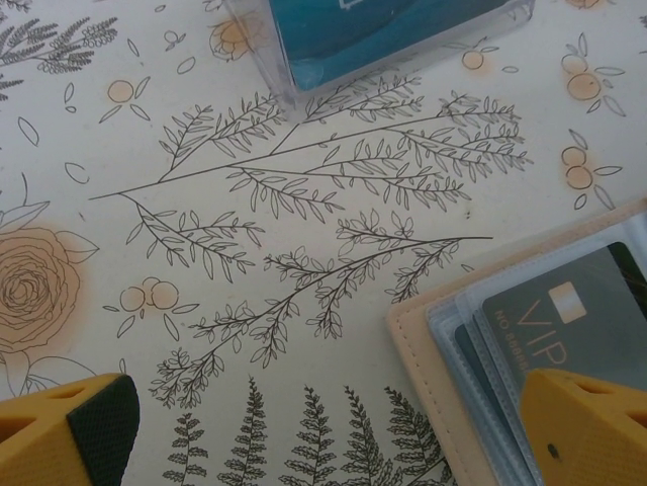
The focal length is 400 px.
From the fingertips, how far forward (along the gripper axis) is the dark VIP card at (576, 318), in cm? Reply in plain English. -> 3.1 cm or so.
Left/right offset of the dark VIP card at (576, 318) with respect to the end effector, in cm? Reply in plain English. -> Estimate: 7.7 cm right.
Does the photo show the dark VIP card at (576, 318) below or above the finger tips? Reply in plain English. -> The dark VIP card at (576, 318) appears above the finger tips in the photo.
